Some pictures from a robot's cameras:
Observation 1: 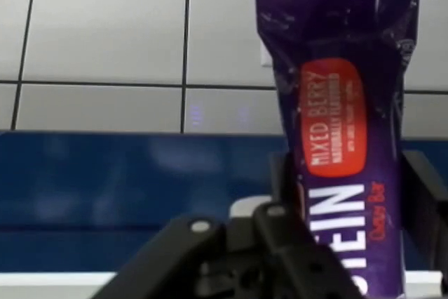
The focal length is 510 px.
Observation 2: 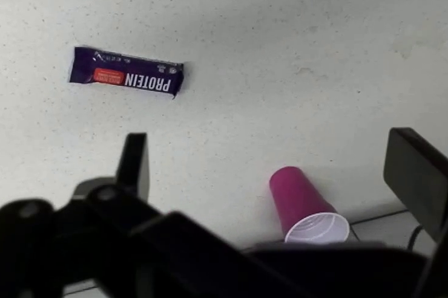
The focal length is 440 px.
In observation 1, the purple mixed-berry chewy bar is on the right.
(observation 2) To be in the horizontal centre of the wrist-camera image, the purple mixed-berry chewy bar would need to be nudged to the right.
